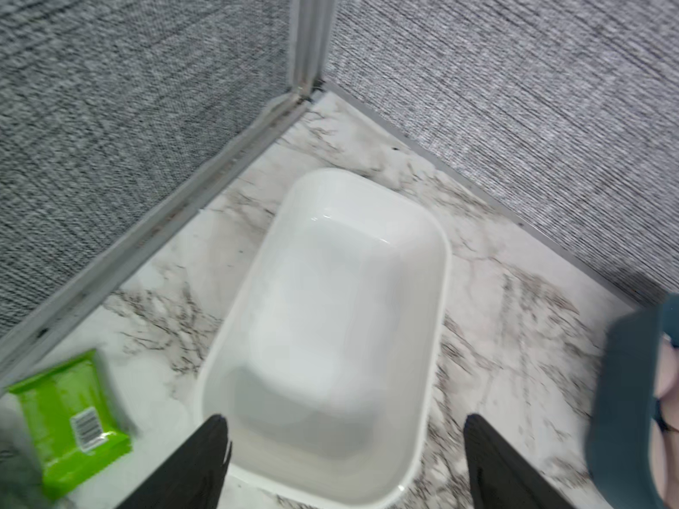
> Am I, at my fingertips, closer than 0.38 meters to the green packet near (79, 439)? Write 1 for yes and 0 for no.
1
